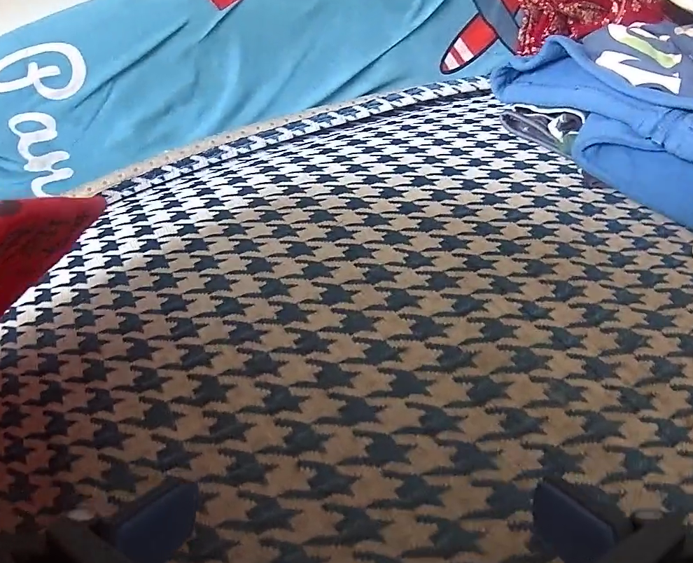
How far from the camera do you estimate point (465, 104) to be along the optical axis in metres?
0.470

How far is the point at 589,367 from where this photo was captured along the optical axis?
0.667 ft

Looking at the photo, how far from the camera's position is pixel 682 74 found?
30.6 cm

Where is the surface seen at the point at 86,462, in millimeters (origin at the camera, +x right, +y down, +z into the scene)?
(-108, 71, 187)

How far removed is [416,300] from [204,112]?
0.275 m

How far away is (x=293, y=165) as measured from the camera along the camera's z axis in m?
0.381

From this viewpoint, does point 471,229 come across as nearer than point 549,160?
Yes

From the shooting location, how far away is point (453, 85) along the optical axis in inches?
19.40

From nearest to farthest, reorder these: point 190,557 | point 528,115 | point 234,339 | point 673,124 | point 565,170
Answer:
1. point 190,557
2. point 234,339
3. point 673,124
4. point 565,170
5. point 528,115

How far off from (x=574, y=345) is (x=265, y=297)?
0.149 m

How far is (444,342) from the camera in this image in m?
0.226

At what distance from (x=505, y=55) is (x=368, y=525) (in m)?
0.534

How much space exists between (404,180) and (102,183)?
231mm

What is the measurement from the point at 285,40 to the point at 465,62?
20.0 centimetres

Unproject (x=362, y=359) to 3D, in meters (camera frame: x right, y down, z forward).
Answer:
(0.007, 0.033, 0.222)

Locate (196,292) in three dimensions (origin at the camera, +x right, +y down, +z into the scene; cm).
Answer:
(-7.9, 0.4, 26.9)

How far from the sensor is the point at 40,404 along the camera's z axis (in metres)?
0.216

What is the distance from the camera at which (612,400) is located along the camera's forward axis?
18.7 centimetres

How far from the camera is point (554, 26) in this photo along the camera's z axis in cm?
50.6

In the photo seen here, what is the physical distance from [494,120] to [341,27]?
167mm

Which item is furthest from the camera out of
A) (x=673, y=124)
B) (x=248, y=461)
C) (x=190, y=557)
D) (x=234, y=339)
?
(x=673, y=124)

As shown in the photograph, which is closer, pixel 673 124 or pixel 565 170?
pixel 673 124

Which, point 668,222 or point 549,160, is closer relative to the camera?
point 668,222
